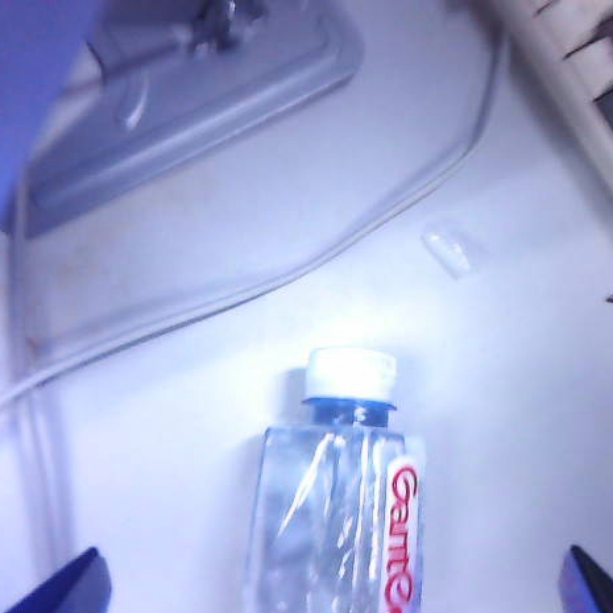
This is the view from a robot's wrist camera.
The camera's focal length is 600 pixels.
[request] Is the robot's tool lined up with the bottle at (x=338, y=514), allowing 3 cm of error? Return a boolean.
[reply] false
[request] How much reach is still needed along the approach axis to get level with the bottle at (x=338, y=514), in cm?
[reply] around 5.8 cm
